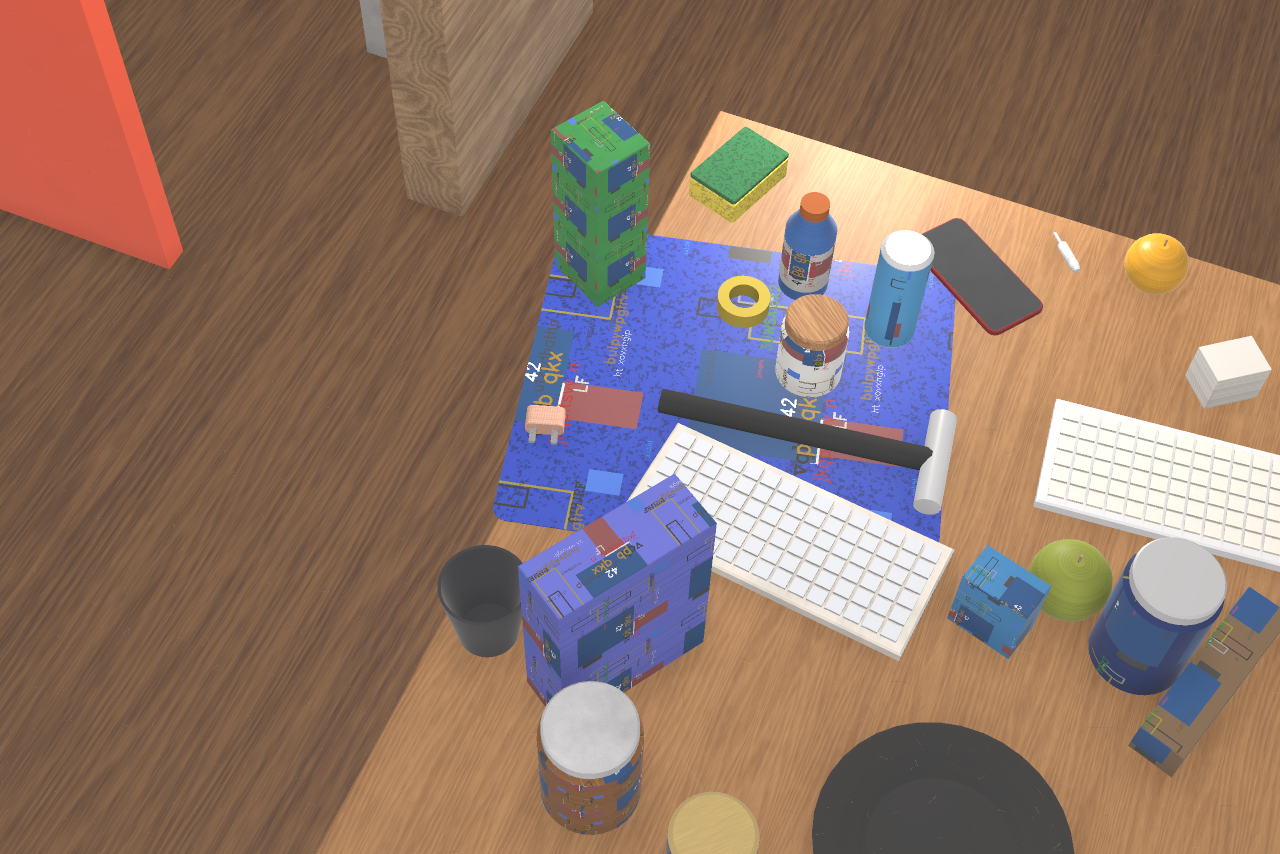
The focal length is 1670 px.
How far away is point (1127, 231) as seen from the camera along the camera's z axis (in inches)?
117.50

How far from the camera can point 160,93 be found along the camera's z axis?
312.8 centimetres

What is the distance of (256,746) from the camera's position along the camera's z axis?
7.864ft

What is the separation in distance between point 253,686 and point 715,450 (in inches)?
42.73

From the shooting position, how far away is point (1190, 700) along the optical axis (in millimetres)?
1485

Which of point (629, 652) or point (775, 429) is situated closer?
point (629, 652)

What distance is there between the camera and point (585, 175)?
162.5 centimetres

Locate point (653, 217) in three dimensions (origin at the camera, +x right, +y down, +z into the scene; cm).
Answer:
(2.4, -37.5, 298.0)

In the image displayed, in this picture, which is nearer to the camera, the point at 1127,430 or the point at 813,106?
the point at 1127,430

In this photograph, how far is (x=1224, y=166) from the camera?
121.23 inches

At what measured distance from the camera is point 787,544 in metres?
1.596

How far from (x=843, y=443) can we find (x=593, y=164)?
36.9 cm

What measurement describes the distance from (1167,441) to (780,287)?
429 millimetres

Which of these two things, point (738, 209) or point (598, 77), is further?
point (598, 77)

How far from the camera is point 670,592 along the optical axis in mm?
1420

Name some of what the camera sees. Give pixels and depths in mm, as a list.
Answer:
- cup (482, 598): 1560 mm

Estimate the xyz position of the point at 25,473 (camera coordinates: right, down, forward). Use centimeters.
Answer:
(-97.8, 7.4, 264.9)

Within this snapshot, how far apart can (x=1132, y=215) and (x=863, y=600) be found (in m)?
1.687
